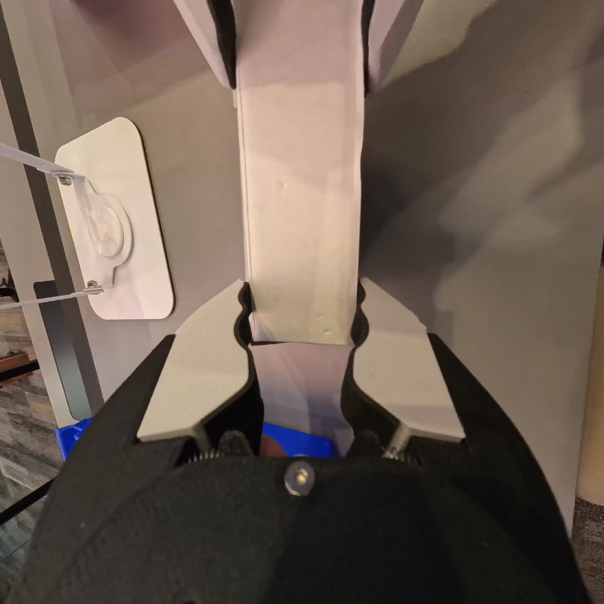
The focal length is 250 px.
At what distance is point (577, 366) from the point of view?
171mm

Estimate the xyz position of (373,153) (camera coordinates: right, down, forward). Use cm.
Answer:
(5.4, -11.3, 19.2)

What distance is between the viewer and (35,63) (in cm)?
31.3

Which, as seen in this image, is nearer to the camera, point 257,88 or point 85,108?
point 257,88

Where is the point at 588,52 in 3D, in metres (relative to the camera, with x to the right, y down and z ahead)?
(0.159, -0.138, 0.140)

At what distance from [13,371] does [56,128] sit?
1799mm

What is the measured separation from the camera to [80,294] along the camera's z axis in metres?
0.298

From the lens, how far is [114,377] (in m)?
0.389

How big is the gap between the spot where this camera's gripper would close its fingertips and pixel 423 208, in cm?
11.6

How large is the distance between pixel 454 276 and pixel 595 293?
0.079m

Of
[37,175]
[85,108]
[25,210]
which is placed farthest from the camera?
[25,210]

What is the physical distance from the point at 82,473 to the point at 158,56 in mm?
346

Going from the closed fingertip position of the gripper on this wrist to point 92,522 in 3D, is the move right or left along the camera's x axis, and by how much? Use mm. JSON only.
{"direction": "left", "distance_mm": 39}

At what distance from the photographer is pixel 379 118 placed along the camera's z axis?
18.6cm

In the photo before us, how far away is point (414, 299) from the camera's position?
0.663ft

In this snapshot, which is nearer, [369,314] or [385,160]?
[369,314]

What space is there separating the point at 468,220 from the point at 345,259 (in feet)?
0.404

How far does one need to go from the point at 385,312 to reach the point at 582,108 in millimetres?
179

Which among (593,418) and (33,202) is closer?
(593,418)

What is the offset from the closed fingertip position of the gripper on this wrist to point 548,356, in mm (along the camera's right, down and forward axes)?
(171, 48, 33)

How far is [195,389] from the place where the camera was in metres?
0.071

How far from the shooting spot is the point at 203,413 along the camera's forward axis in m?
0.064

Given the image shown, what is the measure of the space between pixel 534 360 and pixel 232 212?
0.276 meters

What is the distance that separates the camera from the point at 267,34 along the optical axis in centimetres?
9.7

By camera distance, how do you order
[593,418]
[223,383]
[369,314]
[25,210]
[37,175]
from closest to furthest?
[223,383], [369,314], [593,418], [37,175], [25,210]

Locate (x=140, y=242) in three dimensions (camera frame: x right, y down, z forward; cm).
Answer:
(-19.3, -7.2, 30.2)

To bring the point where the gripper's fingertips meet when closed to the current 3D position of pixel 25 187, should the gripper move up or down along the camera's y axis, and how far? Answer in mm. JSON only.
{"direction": "up", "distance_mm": 160}
